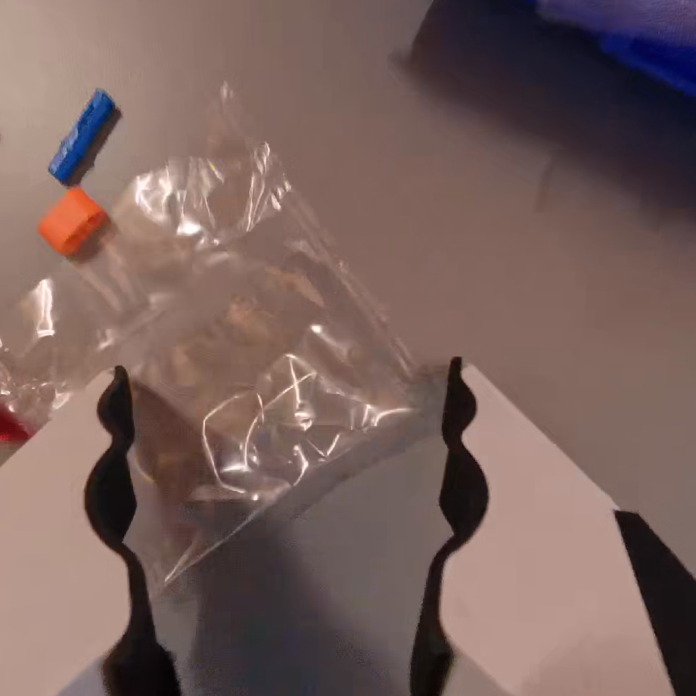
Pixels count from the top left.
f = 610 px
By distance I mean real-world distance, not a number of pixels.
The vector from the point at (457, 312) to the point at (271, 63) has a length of 78 mm.
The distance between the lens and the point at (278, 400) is 155 mm.
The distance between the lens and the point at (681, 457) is 159 mm.
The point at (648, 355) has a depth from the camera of 161 mm.
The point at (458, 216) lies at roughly 161 mm from the camera.
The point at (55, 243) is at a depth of 147 mm.
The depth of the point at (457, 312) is 159 mm.
